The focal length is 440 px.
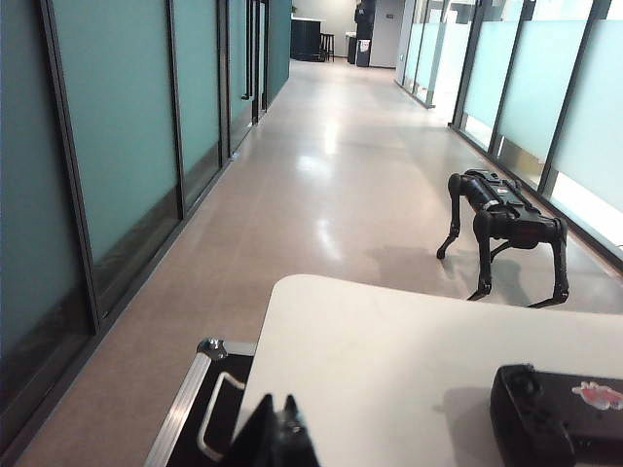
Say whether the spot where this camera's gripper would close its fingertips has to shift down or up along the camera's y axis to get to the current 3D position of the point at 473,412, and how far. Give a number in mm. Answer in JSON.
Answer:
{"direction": "down", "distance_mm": 134}

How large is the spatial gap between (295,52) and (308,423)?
6580 millimetres

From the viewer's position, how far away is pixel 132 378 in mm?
1298

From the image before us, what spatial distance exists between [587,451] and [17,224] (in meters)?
1.102

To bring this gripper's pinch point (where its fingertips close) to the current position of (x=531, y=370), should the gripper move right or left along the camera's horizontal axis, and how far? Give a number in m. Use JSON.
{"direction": "right", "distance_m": 0.215}

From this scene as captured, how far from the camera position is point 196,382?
2.227 feet

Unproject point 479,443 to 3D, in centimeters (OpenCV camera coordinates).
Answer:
(14.3, 18.7, 39.8)

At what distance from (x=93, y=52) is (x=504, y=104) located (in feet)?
9.864

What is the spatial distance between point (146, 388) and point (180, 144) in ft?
3.740

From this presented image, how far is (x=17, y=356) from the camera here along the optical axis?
3.412 feet

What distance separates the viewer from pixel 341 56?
251.99 inches

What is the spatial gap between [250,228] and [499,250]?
1.193m

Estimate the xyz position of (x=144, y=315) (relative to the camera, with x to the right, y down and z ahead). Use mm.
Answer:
(-615, 285, 1559)

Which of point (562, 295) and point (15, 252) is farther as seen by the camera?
point (562, 295)

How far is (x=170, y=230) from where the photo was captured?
2045 mm

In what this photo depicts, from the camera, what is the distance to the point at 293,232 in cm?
224.2

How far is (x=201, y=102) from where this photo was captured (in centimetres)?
231.4

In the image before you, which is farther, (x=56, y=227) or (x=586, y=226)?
(x=586, y=226)

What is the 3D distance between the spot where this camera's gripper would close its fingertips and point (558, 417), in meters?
0.373

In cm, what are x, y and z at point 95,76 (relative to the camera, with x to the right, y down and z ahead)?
(-63.4, -45.0, 126.0)

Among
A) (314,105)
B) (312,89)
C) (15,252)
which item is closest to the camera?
(15,252)

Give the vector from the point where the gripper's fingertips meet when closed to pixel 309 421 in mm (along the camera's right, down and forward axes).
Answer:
(0, 131, 306)

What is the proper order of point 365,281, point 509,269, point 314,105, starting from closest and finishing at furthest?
point 365,281 → point 509,269 → point 314,105

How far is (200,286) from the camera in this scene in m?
1.749

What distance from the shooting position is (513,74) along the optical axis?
3292mm

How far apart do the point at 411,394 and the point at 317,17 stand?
653.5 cm

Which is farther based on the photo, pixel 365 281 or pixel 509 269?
pixel 509 269
